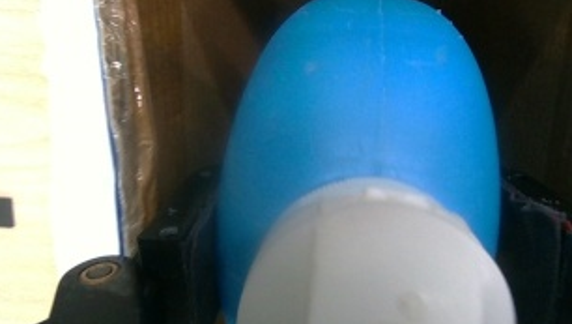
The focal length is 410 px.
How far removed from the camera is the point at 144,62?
0.259ft

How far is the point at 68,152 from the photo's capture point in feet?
0.88

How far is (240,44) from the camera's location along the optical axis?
0.471 ft

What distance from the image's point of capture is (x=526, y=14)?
0.371 ft

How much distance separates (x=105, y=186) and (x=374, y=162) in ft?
0.78

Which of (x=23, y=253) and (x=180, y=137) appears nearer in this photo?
(x=180, y=137)

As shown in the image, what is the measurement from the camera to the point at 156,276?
0.226 feet

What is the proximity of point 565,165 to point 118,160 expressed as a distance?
0.09 meters

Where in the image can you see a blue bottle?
(359, 117)

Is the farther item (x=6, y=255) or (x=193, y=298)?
(x=6, y=255)

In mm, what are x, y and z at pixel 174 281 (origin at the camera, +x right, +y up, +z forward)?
(-18, -20, 69)

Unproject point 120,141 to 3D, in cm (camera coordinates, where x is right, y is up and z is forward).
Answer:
(-3.1, 0.4, 7.8)

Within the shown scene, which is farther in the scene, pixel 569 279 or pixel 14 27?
pixel 14 27

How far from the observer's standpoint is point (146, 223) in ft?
0.24

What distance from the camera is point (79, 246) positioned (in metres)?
0.28

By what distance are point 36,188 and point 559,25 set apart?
30.6 cm

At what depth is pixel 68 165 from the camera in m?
0.27

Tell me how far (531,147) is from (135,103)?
9.3 cm

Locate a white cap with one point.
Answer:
[378,285]
